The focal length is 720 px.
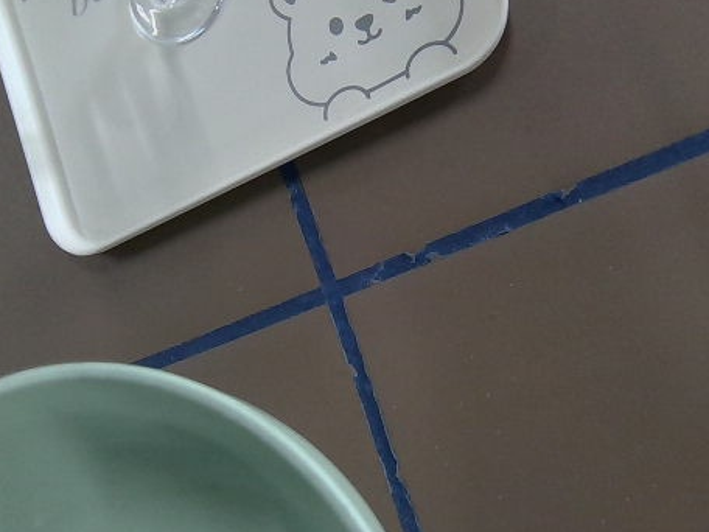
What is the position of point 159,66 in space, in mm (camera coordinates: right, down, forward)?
(-117, -120, 438)

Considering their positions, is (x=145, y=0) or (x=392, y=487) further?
(x=145, y=0)

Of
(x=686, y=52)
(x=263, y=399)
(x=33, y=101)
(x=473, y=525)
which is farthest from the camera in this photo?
(x=33, y=101)

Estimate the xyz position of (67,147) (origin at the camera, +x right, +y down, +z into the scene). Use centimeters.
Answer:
(-18.4, -7.6, 46.7)

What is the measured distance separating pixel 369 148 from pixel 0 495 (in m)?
0.254

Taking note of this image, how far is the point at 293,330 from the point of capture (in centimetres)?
40.5

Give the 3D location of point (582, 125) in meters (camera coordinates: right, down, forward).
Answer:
(0.108, -0.067, 0.343)

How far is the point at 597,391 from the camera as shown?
0.340 m

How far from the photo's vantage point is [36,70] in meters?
0.477

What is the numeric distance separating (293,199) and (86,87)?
165 millimetres

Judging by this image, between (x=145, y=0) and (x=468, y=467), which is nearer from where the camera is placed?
(x=468, y=467)

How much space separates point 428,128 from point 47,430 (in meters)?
0.248

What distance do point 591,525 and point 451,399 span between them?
0.293 feet

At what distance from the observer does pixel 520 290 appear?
0.355 metres

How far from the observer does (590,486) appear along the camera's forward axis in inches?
13.45

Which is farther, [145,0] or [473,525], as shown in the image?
[145,0]

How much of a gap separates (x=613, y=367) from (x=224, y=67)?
0.882ft

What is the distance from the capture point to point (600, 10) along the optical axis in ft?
1.114

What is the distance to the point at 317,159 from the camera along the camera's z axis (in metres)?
0.399

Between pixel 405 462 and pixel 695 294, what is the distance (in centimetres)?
16.7

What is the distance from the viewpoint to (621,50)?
0.336m

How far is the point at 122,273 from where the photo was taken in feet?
1.486

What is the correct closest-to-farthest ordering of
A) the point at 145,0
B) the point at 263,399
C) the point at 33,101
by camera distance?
the point at 263,399 → the point at 145,0 → the point at 33,101
